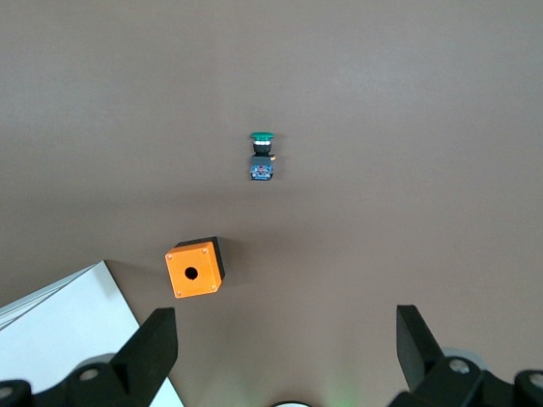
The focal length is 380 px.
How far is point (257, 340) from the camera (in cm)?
70.0
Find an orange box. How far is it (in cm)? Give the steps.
Pixel: (194, 262)
Edge pixels: (169, 273), (221, 262)
Size in the image = √((221 − 169)² + (273 − 262)²) = 53 px
Physical size ≈ 8.5 cm
Distance from the camera = focal length × physical size ÷ size in the image = 380 × 8.5 ÷ 53 = 60.9 cm
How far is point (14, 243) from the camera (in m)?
0.67
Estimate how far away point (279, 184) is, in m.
0.66
